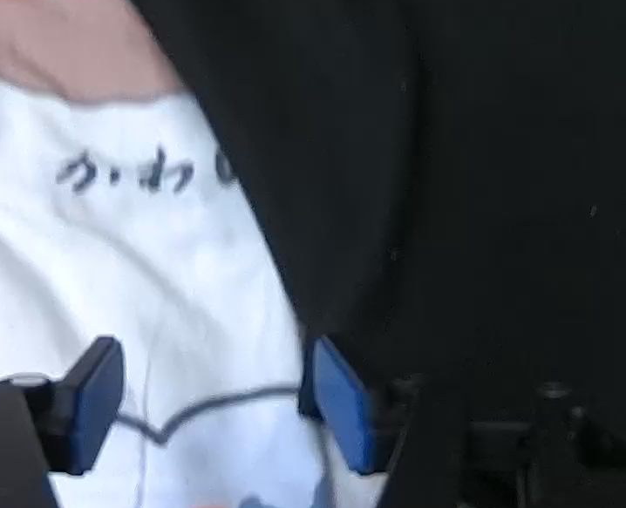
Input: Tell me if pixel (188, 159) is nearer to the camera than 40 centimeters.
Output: Yes
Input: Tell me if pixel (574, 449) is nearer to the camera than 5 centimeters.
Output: No
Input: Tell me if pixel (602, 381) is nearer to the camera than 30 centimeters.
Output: Yes
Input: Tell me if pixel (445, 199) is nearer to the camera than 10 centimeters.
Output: No
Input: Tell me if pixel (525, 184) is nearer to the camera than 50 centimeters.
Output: Yes
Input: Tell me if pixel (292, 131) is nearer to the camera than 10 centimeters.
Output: No
